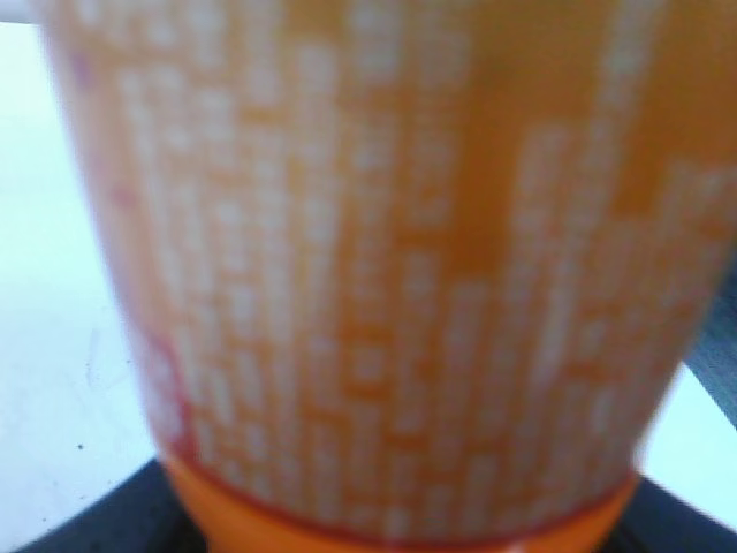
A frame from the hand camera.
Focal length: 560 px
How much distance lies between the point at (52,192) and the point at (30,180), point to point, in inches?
0.7 in
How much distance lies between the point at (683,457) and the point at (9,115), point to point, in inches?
13.7 in
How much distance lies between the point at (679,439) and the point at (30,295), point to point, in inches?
8.9 in
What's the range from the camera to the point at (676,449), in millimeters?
176 mm
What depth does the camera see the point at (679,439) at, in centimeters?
17.9 cm
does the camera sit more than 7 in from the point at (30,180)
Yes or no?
yes
